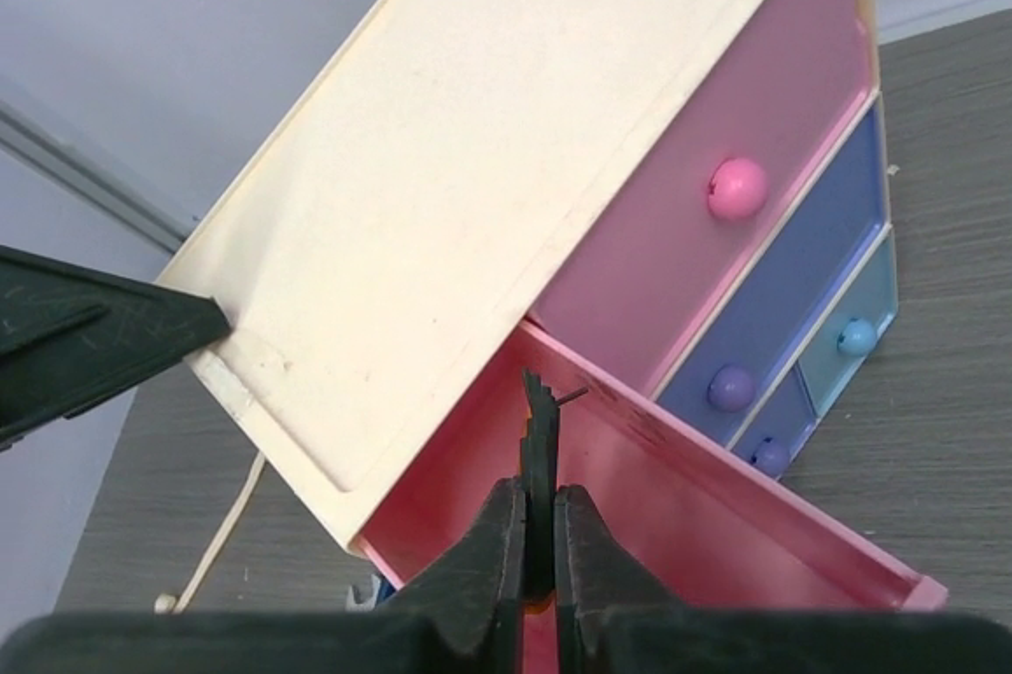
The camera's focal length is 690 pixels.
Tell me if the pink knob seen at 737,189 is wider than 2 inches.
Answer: no
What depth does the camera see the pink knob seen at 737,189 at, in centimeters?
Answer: 20.8
